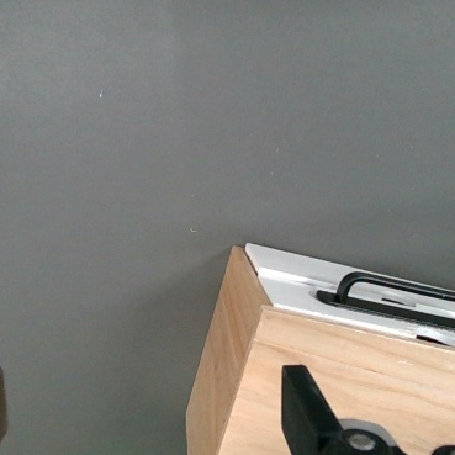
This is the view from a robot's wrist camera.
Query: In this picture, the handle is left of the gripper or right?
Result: right
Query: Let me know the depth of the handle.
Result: 46.5 cm
